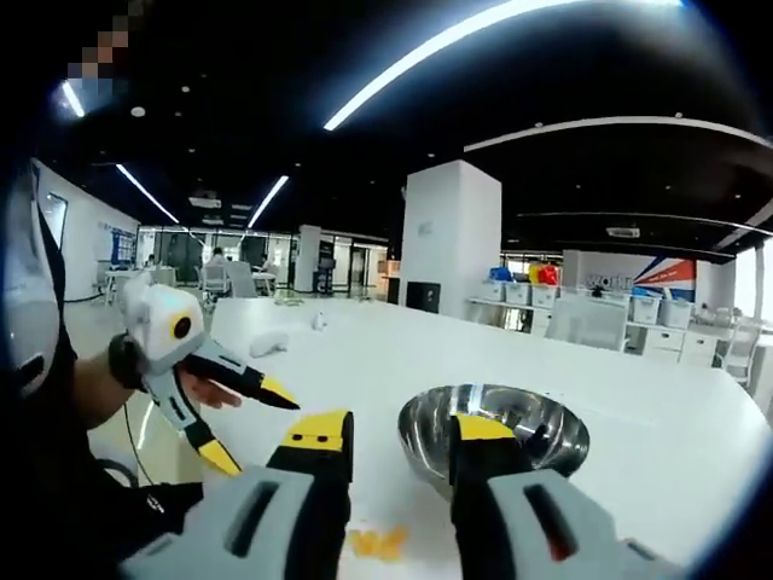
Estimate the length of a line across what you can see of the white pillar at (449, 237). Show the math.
Physical size ≈ 138.3 cm
Edges: (404, 234), (500, 242)
Apparent size = √((500 − 404)² + (242 − 234)²) = 96 px
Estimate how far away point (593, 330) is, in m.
1.093
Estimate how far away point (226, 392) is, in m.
0.235
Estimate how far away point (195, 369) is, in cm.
19.1
